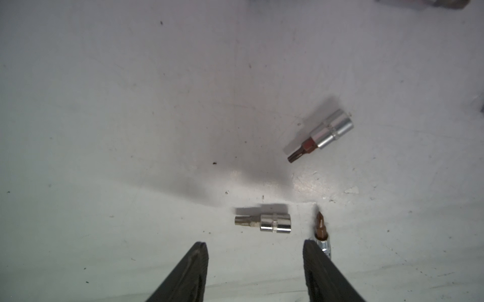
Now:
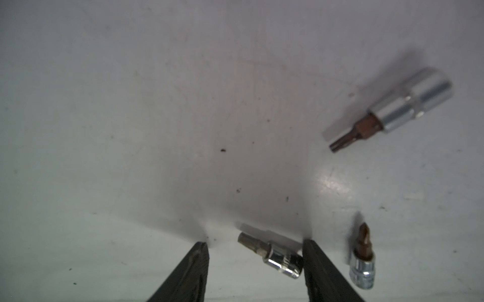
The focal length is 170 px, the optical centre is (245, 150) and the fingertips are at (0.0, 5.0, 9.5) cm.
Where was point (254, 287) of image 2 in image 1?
[244, 272]
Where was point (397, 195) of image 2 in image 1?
[340, 190]
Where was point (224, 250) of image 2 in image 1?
[217, 241]
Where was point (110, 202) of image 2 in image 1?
[125, 206]
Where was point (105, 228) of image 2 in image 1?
[119, 229]
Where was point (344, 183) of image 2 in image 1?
[302, 183]
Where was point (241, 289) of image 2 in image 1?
[233, 274]
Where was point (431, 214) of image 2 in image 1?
[366, 203]
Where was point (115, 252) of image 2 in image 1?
[126, 249]
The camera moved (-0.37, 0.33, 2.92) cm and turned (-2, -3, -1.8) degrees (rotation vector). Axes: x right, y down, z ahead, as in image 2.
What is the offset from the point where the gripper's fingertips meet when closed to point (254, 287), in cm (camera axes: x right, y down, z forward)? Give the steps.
Match in image 1: (244, 272)
Lens distortion: small
Corrected for the turn = (244, 272) rotated by (2, 3, 1.8) degrees = (249, 263)
Parallax in y = 263 − 287 = -24 px
Pixels from centre = 263 − 150 = 113 px
Depth = (focal length × move down − pixels from centre × move ahead) / parallax = (170 × 0.33 − 113 × 2.92) / (-24) = (56.1 − 329.96) / (-24) = -273.86 / (-24) = 11.4 cm
Right of the camera ≈ 0.6 cm
Down from the camera ≈ 8.7 cm
Offset = (right, down, depth) − fingertips = (0.6, 8.7, 11.4) − (0.0, 5.0, 9.5) = (0.6, 3.7, 1.9) cm
Between the fingers? no
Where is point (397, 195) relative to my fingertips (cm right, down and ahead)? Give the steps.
Match in image 1: (340, 190)
Lens distortion: small
Corrected for the turn = (340, 190) rotated by (2, 3, 1.8) degrees = (350, 188)
Parallax in x = 350 − 397 = -47 px
Pixels from centre = 350 − 245 = 105 px
Depth = (focal length × move right − pixels from centre × move ahead) / parallax = (170 × (-0.37) − 105 × 2.92) / (-47) = (-62.9 − 306.6) / (-47) = -369.5 / (-47) = 7.9 cm
Right of the camera = (x − centre x) × depth / focal length = (397 − 245) × 7.9 / 170 = 7.1 cm
Down from the camera = (y − centre y) × depth / focal length = (195 − 150) × 7.9 / 170 = 2.1 cm
Offset = (right, down, depth) − fingertips = (7.1, 2.1, 7.9) − (0.0, 5.0, 9.5) = (7.1, -2.9, -1.6) cm
Between the fingers? no
